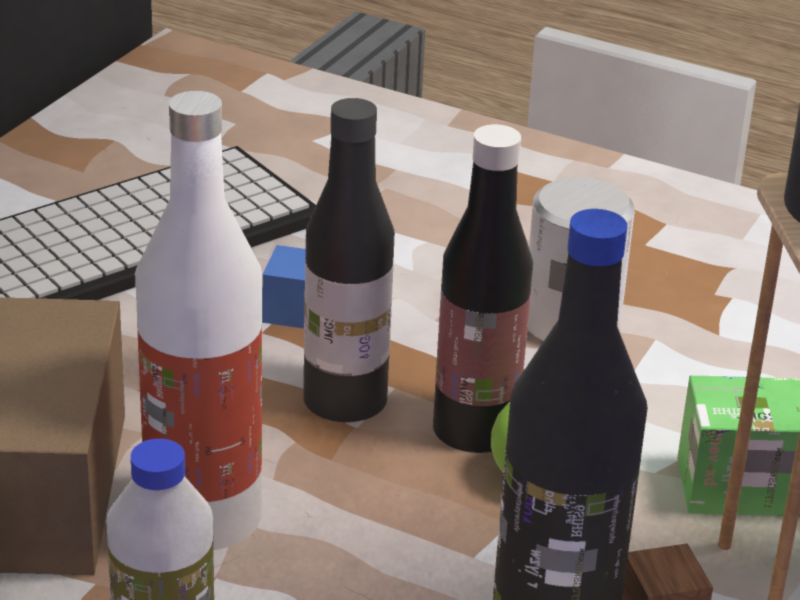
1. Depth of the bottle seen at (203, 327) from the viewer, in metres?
1.15
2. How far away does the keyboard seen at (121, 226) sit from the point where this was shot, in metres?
1.54
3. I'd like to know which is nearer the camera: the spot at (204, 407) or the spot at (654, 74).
spot at (204, 407)
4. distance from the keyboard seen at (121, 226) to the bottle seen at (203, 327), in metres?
0.41
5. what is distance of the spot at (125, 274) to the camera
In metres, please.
1.49
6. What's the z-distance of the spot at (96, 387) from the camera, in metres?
1.22
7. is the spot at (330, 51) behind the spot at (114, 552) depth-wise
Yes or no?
Yes
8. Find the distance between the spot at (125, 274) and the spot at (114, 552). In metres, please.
0.42
